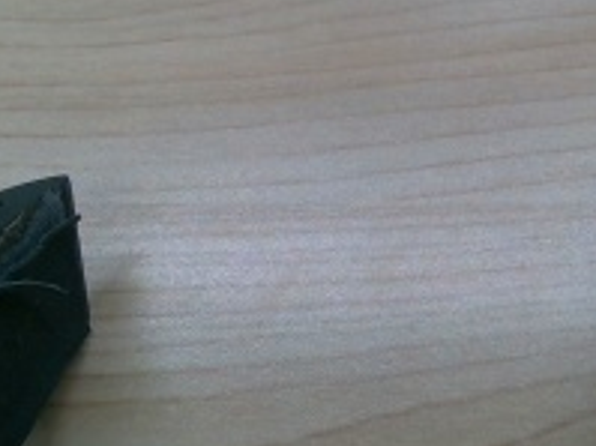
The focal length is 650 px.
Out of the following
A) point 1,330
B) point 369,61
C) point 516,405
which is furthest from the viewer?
point 369,61

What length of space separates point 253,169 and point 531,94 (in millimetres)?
51

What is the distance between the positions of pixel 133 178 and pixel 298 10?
0.044 metres

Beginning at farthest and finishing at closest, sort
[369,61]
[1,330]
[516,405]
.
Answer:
[369,61] → [516,405] → [1,330]

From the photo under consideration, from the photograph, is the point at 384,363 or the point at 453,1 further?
the point at 453,1

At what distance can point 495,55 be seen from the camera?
0.116 metres

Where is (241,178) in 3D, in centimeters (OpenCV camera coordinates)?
(-0.9, -0.8, 11.1)

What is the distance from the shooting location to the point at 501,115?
11.1 centimetres

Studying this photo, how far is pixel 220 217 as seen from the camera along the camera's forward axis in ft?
0.358

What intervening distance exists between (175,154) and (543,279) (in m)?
0.065

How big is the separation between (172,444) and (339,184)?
0.048m

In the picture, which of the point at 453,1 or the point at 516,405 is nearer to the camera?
the point at 516,405

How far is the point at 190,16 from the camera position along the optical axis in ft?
0.405

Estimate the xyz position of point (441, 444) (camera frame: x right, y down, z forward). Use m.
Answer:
(0.021, 0.032, 0.094)

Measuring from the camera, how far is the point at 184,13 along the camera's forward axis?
12.4cm

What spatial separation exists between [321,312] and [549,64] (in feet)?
0.200

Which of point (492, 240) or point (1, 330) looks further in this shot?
point (492, 240)

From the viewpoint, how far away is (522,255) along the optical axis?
4.04 inches

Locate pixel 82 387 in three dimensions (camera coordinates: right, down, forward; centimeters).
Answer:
(-3.2, 2.5, 10.1)

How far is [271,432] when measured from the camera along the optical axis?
0.318 feet

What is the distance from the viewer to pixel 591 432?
93 mm

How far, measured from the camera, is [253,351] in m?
0.101

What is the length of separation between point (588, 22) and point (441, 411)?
76 millimetres
